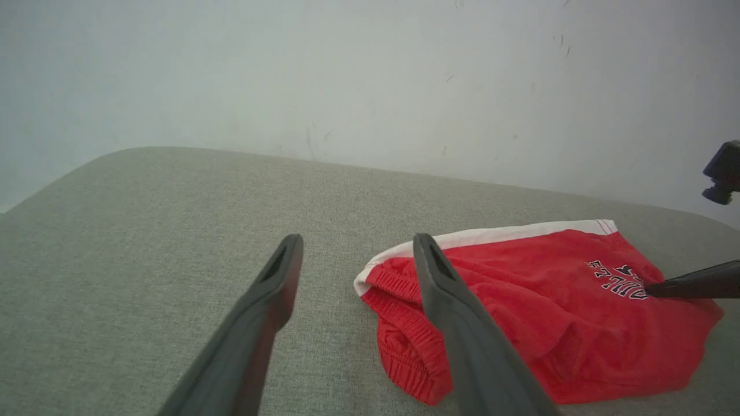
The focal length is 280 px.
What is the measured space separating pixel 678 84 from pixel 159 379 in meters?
0.821

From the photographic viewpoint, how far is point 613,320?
0.687 ft

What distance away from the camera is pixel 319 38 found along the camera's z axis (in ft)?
1.509

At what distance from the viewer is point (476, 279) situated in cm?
21.9

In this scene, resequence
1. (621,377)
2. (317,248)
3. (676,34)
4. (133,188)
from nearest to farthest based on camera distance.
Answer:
(621,377)
(317,248)
(133,188)
(676,34)

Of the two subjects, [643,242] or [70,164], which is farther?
[70,164]

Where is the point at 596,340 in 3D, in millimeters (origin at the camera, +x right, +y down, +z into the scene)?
(148, 78, 179)

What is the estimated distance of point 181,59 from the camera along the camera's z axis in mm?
483

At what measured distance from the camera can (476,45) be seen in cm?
45.8

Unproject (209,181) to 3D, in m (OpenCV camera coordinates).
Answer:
(-0.193, -0.048, 0.340)

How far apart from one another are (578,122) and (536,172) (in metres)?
0.116

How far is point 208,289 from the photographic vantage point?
8.39 inches

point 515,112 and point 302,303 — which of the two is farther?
point 515,112

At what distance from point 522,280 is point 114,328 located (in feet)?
0.975

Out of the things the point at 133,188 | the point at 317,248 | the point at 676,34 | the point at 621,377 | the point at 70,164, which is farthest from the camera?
the point at 70,164

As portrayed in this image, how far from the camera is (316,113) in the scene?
0.534m

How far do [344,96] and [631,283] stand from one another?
481 mm

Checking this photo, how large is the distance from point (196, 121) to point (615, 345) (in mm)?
683

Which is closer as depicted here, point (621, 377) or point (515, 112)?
point (621, 377)

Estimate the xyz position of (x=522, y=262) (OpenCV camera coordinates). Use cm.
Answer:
(14.2, 3.9, 26.3)

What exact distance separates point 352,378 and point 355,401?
0.52 inches

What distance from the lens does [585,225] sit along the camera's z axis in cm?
33.4

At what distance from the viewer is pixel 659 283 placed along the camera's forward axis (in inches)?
9.75
